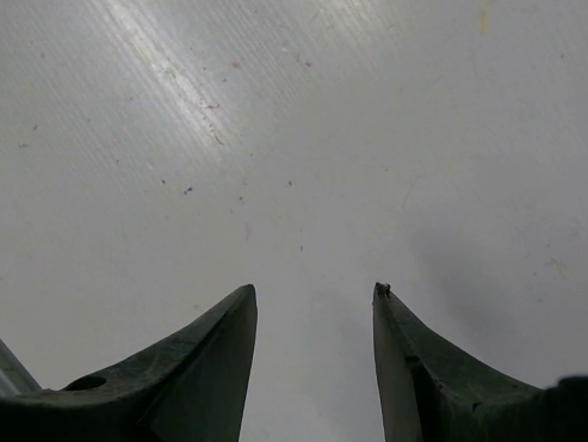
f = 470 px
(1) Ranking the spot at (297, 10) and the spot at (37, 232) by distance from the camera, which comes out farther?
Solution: the spot at (37, 232)
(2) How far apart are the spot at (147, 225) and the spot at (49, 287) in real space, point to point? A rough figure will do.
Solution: 9 centimetres
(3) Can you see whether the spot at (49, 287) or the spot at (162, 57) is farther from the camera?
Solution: the spot at (49, 287)
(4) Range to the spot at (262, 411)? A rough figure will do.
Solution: 31 centimetres
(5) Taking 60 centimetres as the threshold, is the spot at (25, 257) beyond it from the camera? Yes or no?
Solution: no
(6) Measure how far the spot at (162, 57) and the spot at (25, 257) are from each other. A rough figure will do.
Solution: 16 centimetres
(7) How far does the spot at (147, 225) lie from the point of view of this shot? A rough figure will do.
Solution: 30 centimetres
